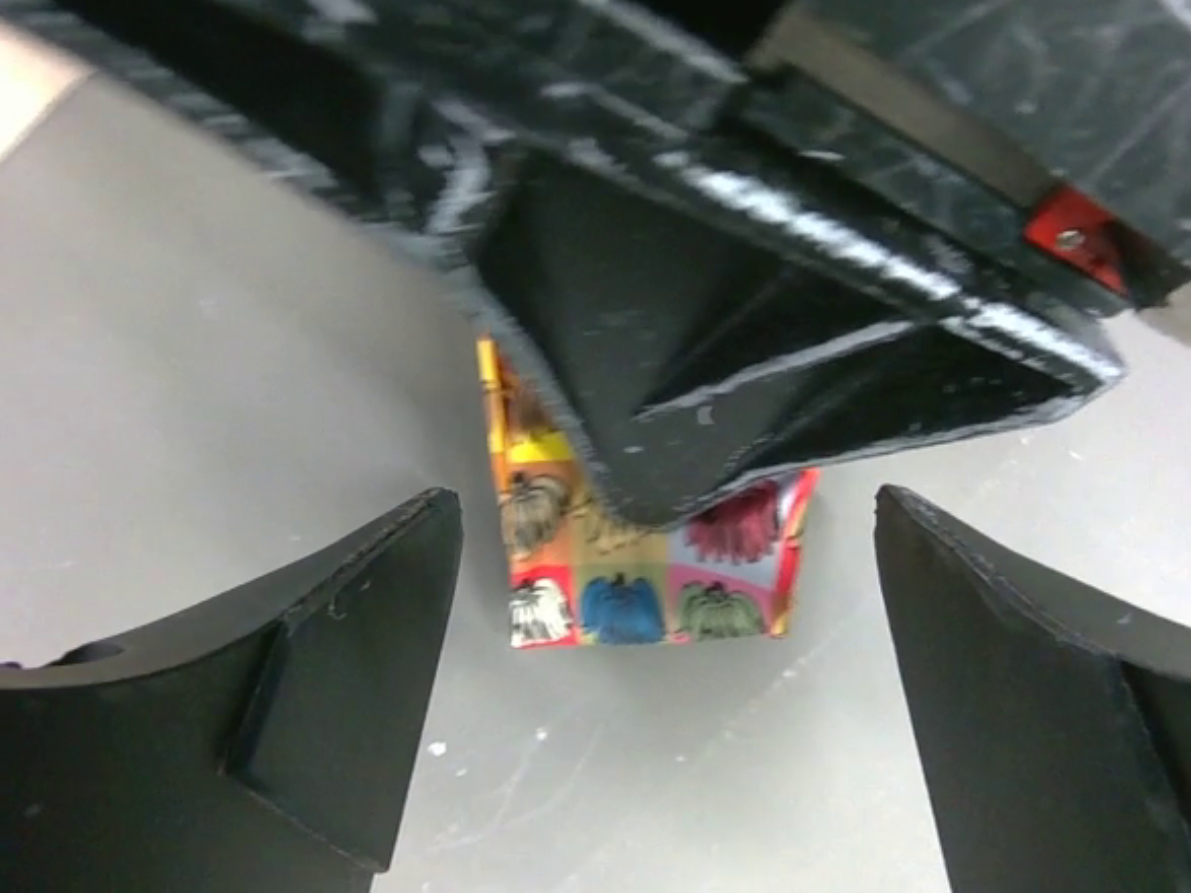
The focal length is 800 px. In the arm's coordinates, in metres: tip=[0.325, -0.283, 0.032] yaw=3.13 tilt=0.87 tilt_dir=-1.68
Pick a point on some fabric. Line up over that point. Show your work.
Fabric: pixel (593, 577)
Going straight down, the gripper lands at: (664, 509)
Gap right in the picture ≈ -0.013 m
Gap up in the picture ≈ -0.010 m
Picture right, in the arm's axes = (cos(yaw), sin(yaw)) = (cos(3.13), sin(3.13)) = (-1.000, 0.012)
Picture up, in the arm's axes = (-sin(yaw), cos(yaw)) = (-0.012, -1.000)
Move = gap right · picture right + gap up · picture up = -0.013 · (-1.000, 0.012) + (-0.010) · (-0.012, -1.000) = (0.013, 0.010) m
New position = tip + move = (0.325, -0.283) + (0.013, 0.010) = (0.338, -0.273) m
Distance to move = √(0.013² + 0.010²) = 0.016 m
Already lined up (within 0.02 m)? 0.016 < 0.02, so yes
